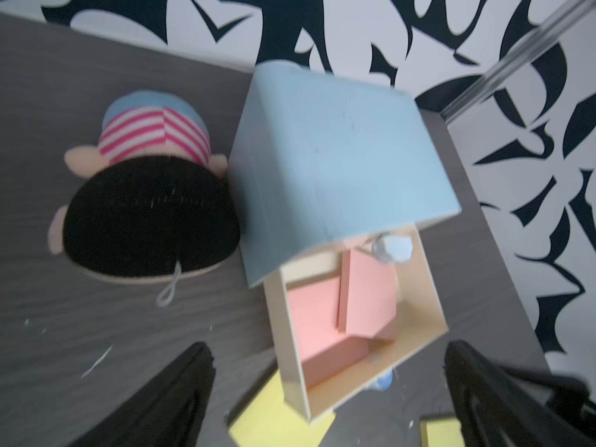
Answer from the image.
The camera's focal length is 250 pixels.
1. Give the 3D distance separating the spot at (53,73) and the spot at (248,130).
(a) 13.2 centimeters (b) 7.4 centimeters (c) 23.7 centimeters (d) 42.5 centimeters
(c)
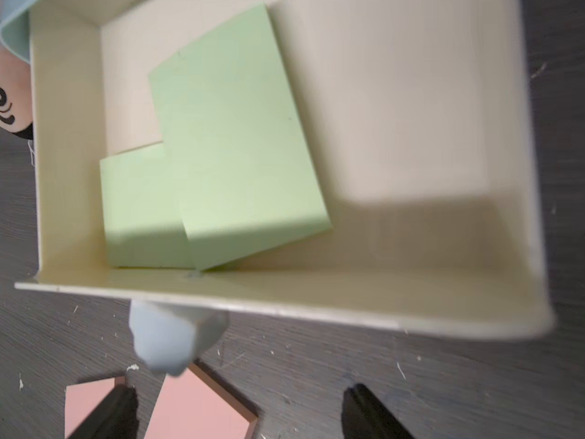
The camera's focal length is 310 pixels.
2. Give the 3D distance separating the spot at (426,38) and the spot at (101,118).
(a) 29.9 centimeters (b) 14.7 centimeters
(b)
